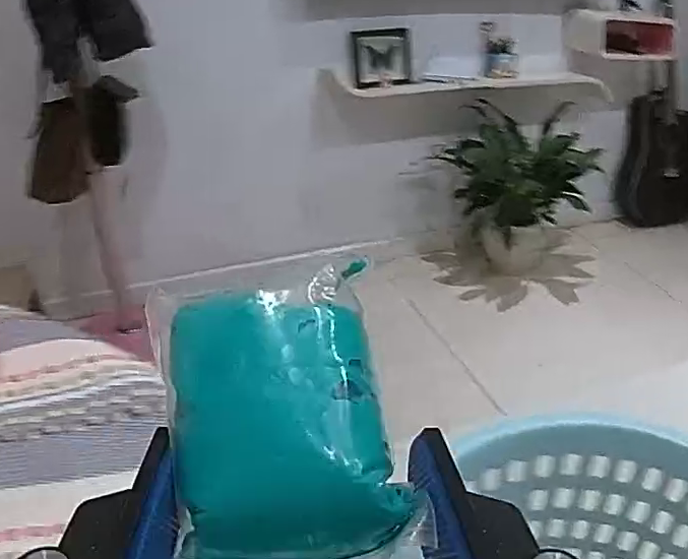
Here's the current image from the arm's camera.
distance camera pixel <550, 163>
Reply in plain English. The range from the camera to pixel <550, 163> is 176 cm.
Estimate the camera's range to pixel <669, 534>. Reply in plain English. Looking through the camera, pixel <669, 534> is about 38 cm away.
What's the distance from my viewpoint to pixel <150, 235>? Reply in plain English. As far as I can tell, pixel <150, 235> is 185 cm from the camera.
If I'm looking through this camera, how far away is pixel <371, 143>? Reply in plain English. Measured from the camera, pixel <371, 143> is 193 cm away.
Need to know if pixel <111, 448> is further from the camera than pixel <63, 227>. no
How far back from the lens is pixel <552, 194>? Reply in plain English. Relative to the camera, pixel <552, 194> sits at a depth of 178 cm.
